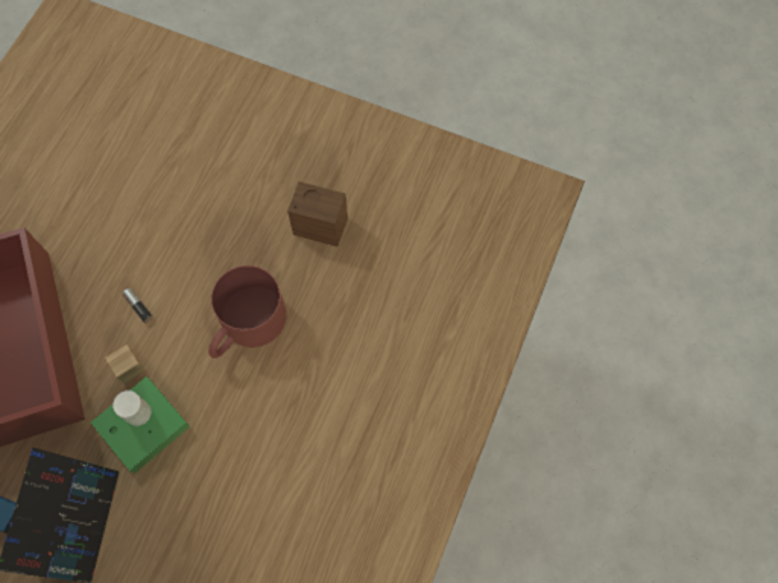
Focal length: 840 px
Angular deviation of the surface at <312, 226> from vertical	0 deg
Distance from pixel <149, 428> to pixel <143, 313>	15 cm
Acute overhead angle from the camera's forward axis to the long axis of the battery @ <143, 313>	41 deg
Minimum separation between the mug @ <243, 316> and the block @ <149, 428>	7 cm
